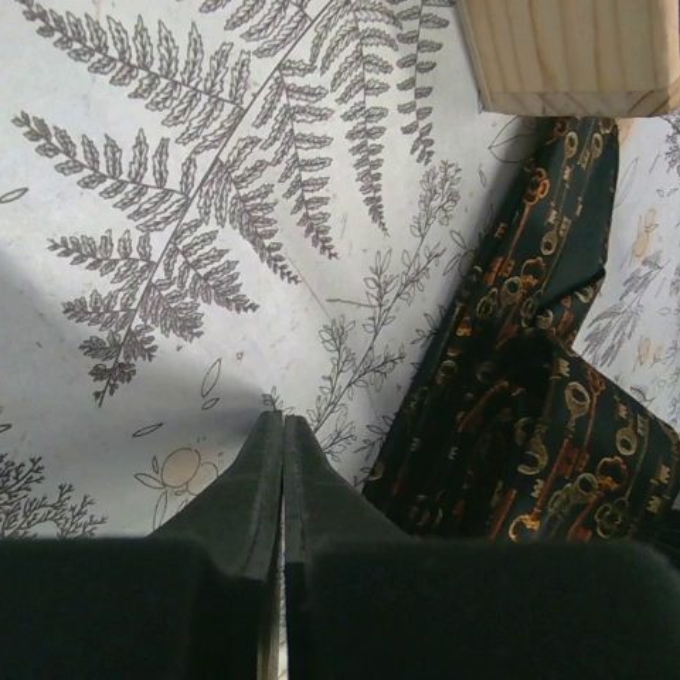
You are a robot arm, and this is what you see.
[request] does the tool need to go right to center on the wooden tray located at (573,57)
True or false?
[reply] True.
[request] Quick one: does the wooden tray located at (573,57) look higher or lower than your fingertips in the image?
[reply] Higher.
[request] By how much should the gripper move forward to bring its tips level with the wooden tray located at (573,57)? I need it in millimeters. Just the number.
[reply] 59
